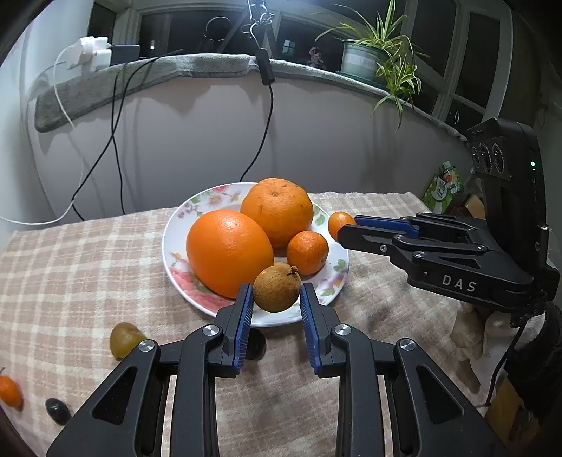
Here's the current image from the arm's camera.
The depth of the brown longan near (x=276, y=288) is 11.1 centimetres.
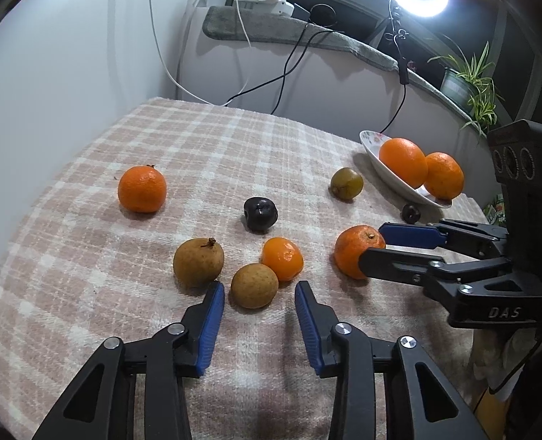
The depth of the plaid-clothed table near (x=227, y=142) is 24.0 centimetres.
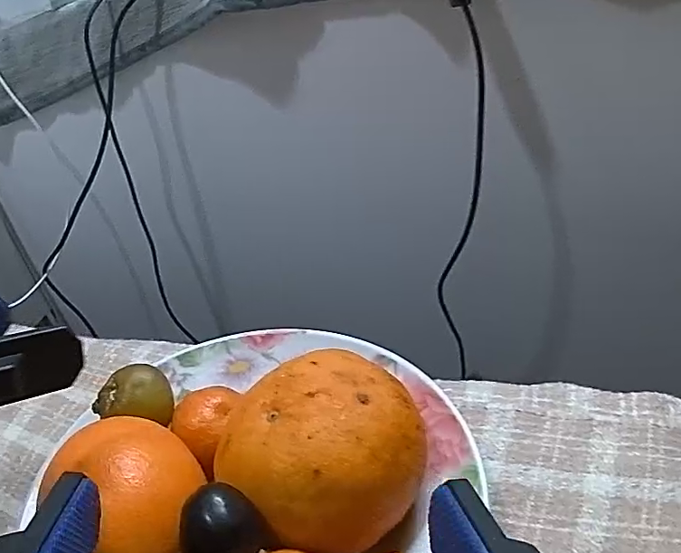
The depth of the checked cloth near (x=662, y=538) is 16.8 centimetres.
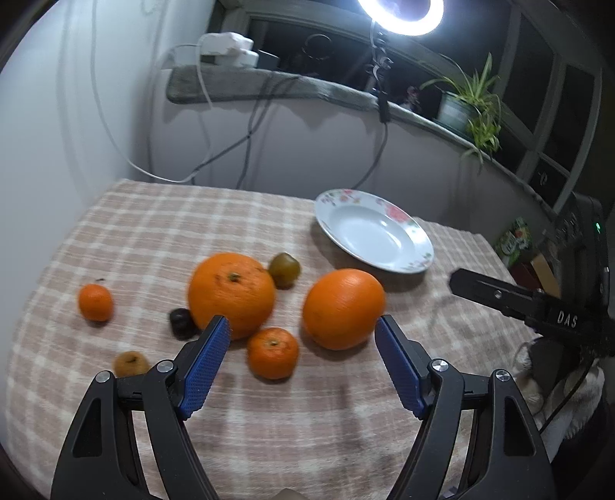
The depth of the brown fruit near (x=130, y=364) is 11.8 centimetres.
